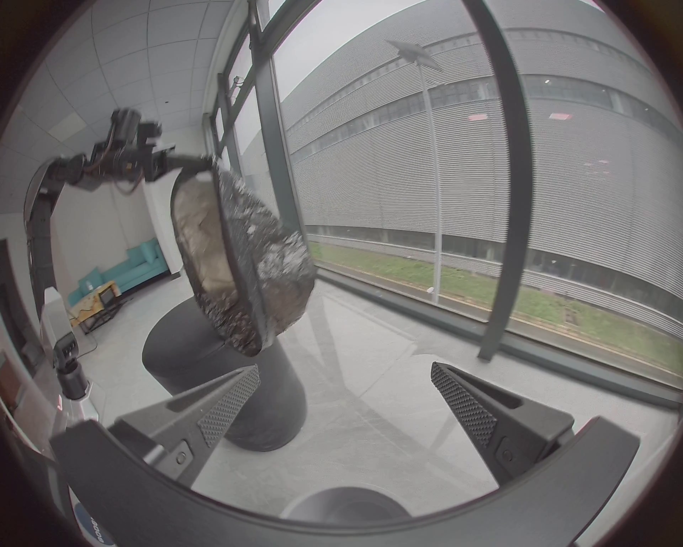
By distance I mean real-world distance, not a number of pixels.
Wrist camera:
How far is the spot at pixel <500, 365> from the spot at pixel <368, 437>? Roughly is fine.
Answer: approximately 550mm
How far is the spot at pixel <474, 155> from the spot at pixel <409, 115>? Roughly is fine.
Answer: approximately 288mm
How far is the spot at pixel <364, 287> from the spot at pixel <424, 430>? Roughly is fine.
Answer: approximately 839mm
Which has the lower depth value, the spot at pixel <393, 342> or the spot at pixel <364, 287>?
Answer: the spot at pixel <393, 342>
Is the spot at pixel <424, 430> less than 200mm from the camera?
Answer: no
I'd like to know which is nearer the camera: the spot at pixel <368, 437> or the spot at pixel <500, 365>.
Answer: the spot at pixel <368, 437>
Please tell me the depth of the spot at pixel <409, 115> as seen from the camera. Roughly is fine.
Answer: approximately 535mm
